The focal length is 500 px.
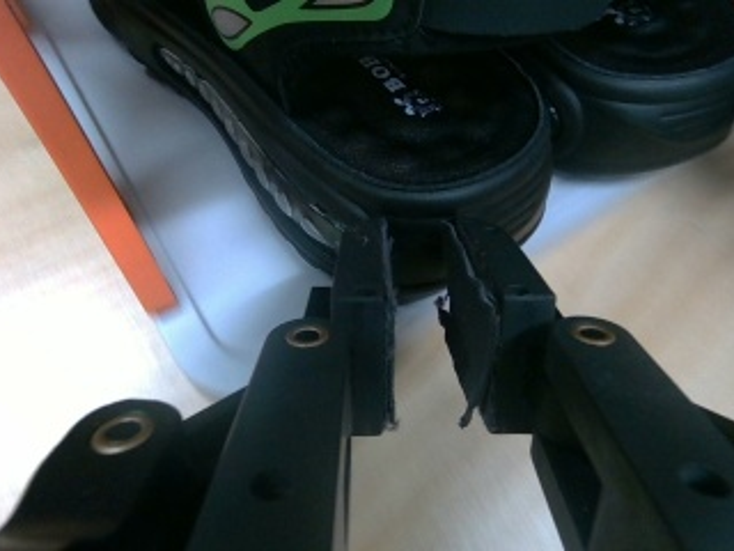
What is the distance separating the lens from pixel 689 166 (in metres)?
0.166

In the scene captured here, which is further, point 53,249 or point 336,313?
point 53,249

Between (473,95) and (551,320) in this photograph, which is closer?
(551,320)

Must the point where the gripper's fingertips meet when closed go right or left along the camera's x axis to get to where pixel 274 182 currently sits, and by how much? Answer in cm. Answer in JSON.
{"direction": "left", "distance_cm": 3.2}

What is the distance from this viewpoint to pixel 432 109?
109 millimetres

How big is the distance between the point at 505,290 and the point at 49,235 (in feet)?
0.408

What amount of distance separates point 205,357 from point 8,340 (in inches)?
1.92

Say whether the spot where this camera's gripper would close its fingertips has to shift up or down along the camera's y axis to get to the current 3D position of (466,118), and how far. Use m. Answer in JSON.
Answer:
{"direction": "up", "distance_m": 0.030}

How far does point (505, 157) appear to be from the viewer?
0.111 m

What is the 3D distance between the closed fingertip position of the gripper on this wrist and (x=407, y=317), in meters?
0.026

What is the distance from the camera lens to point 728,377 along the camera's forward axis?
131mm

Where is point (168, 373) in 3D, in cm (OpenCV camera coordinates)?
(-4.8, 2.4, 12.2)

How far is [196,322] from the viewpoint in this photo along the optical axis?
4.93 inches

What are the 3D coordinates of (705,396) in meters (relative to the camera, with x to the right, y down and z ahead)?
(0.090, 0.032, 0.128)

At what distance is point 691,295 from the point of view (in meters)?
0.142

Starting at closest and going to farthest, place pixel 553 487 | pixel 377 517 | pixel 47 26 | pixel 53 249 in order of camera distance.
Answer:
pixel 553 487, pixel 377 517, pixel 53 249, pixel 47 26

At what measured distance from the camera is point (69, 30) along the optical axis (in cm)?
17.1

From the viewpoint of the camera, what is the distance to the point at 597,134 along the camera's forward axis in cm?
13.3

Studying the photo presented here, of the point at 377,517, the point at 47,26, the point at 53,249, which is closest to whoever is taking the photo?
the point at 377,517

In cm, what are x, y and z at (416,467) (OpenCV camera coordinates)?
(1.2, 4.5, 11.6)

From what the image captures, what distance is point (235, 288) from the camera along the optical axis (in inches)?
5.15

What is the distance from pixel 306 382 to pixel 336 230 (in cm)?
5.7

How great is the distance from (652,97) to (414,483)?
112 mm

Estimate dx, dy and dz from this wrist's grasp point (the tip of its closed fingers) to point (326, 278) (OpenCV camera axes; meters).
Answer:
(-0.019, 0.005, 0.025)

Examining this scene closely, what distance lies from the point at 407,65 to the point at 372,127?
2.3cm

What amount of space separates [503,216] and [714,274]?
0.081 meters

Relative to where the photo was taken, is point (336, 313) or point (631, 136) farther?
point (631, 136)
